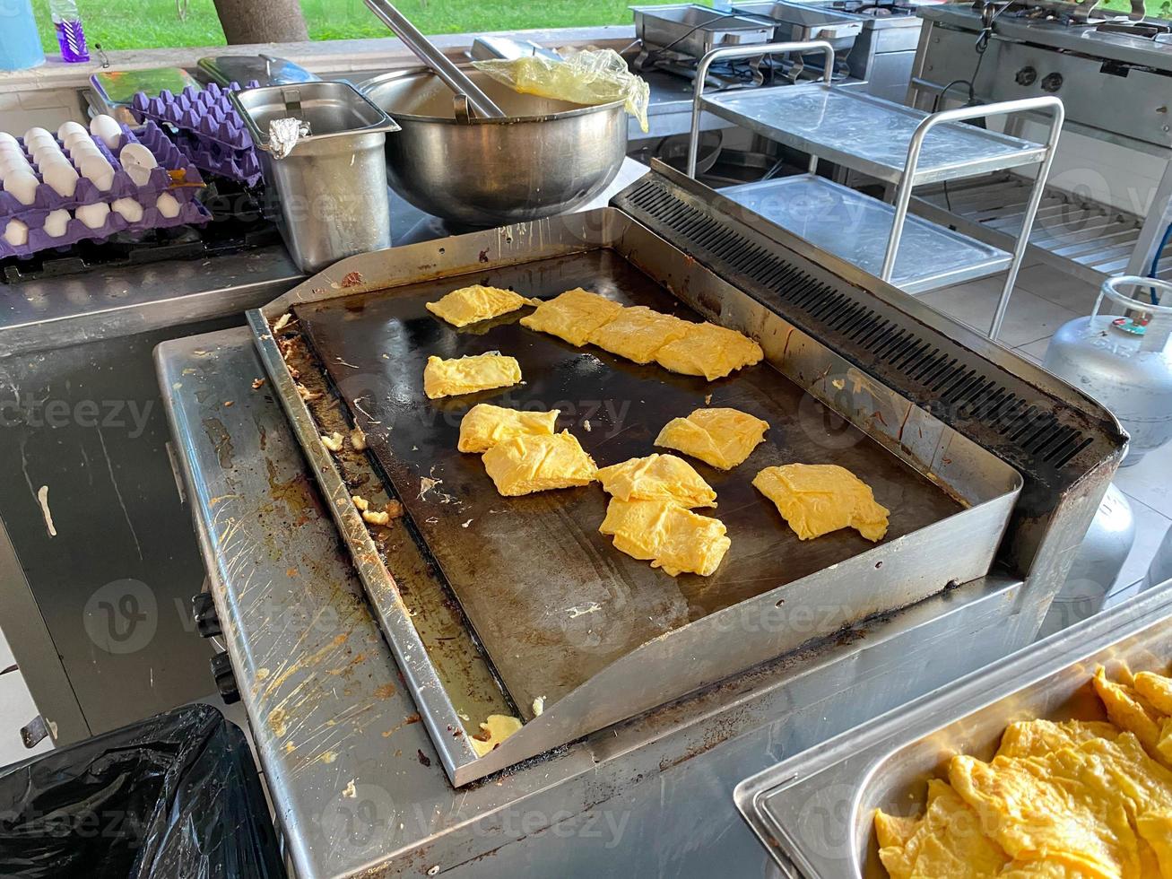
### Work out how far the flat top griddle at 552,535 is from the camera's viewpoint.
1.13 m.

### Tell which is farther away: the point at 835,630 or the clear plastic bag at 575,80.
The clear plastic bag at 575,80.

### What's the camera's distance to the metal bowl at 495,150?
1.52 m.

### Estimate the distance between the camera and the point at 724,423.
1.26 m.

